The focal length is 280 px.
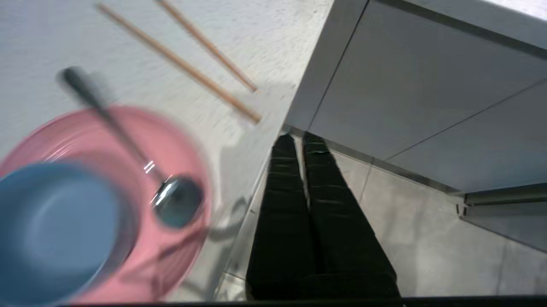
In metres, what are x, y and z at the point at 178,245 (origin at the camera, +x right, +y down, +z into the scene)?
(-0.083, 0.079, 0.249)

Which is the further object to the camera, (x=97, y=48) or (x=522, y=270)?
(x=522, y=270)

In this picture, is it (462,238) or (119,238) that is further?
(462,238)

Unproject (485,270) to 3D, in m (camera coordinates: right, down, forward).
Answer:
(0.815, 0.426, 1.040)

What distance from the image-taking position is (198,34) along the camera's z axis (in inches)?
11.48

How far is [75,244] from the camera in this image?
240 mm

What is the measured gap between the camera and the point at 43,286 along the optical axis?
8.96 inches

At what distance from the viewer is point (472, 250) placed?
1051 mm

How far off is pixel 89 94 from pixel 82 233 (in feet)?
0.447

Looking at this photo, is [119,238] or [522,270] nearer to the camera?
[119,238]

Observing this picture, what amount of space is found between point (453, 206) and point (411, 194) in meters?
0.170

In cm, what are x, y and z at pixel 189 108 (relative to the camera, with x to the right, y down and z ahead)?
(-8.1, -5.0, 27.6)

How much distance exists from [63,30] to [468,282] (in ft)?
4.459

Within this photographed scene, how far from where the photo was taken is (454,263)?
41.08 inches

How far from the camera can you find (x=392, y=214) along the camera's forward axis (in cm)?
106.8

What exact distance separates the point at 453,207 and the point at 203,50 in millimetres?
1150

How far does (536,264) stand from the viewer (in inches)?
41.17

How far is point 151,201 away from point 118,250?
0.048m

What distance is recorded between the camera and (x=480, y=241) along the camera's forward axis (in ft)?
3.466

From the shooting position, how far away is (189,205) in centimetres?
25.6

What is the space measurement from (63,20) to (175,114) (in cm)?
16.5
